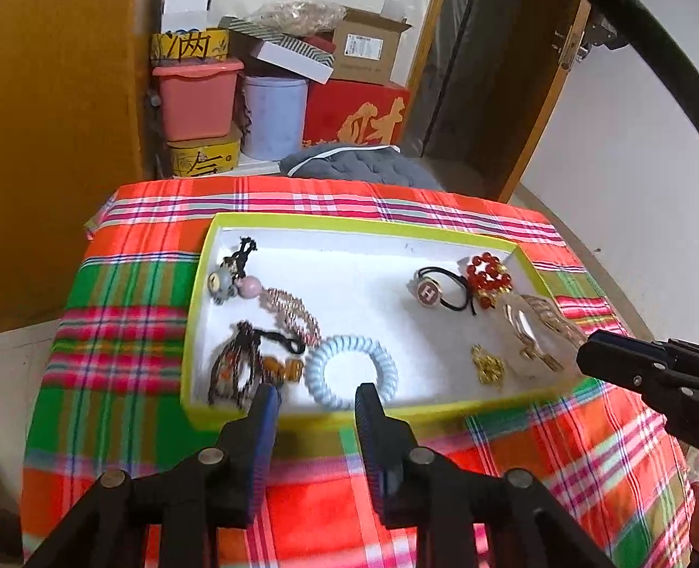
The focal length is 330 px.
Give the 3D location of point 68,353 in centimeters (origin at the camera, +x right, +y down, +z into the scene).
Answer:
(-17.9, 4.2, 15.3)

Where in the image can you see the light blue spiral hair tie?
(351, 373)

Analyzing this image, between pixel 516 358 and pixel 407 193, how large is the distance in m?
0.224

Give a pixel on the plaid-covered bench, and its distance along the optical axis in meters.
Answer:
[512, 447], 0.185 meters

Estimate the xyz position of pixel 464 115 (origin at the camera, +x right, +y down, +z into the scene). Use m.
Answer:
(0.707, -1.012, 1.724)

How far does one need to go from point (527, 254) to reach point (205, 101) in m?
0.759

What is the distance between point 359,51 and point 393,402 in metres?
1.051

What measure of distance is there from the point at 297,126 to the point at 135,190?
728mm

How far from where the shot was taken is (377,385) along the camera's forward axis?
0.196 m

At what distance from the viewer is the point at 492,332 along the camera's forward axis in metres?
0.250

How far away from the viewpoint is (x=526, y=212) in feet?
1.436

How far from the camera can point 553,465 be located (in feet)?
0.589

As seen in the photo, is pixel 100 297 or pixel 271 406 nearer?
pixel 271 406

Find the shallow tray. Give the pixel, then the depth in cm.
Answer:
(377, 224), 26.4 cm

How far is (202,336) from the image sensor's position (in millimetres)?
181

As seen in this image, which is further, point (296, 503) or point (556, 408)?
point (556, 408)

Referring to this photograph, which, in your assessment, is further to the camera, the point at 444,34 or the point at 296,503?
the point at 444,34

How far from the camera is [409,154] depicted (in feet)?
5.968

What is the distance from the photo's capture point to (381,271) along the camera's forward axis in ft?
0.873

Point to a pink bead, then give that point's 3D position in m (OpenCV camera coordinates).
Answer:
(251,287), at (-0.064, 0.002, 0.211)

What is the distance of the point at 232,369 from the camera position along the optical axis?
0.171 metres
